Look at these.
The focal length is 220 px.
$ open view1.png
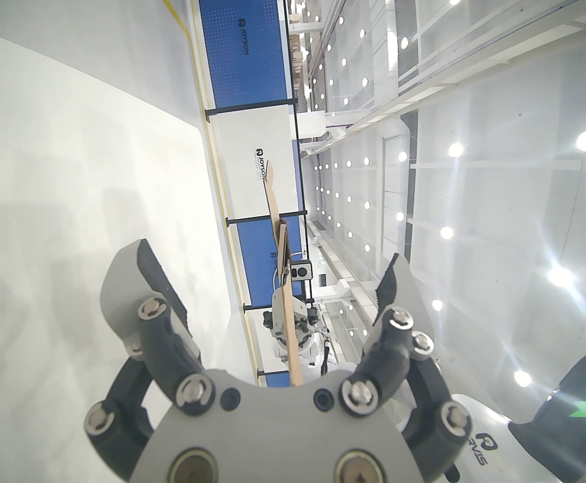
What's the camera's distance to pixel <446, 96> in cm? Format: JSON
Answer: {"value_cm": 392}
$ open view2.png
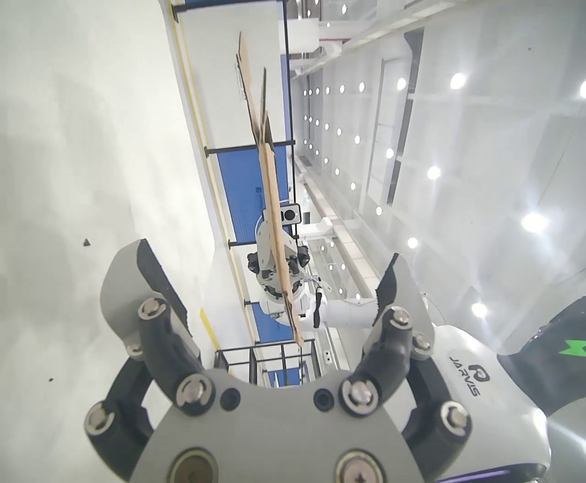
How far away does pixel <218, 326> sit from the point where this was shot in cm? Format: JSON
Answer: {"value_cm": 253}
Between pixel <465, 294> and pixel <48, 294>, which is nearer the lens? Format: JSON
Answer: {"value": "pixel <48, 294>"}
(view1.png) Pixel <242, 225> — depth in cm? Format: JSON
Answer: {"value_cm": 322}
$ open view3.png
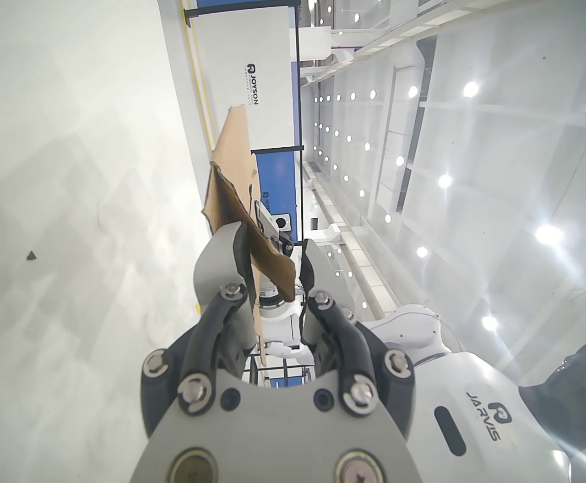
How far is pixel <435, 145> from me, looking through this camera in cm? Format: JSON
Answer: {"value_cm": 421}
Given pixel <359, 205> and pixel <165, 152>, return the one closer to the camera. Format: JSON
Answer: {"value": "pixel <165, 152>"}
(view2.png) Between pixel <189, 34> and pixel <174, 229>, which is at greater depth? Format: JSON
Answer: {"value": "pixel <189, 34>"}
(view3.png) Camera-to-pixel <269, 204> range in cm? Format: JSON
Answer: {"value_cm": 318}
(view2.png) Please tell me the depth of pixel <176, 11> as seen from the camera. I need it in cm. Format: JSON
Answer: {"value_cm": 201}
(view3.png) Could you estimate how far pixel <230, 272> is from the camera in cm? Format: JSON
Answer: {"value_cm": 10}
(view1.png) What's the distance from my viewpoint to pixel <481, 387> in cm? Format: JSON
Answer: {"value_cm": 378}
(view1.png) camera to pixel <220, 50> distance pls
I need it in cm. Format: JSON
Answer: {"value_cm": 251}
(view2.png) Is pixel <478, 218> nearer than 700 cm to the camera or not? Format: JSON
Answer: {"value": true}
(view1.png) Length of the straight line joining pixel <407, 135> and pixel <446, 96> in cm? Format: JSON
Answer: {"value_cm": 113}
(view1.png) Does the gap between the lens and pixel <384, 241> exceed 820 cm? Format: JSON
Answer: {"value": false}
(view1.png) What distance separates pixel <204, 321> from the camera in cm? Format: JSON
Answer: {"value_cm": 50}
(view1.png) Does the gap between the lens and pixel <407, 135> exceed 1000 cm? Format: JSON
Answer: {"value": false}
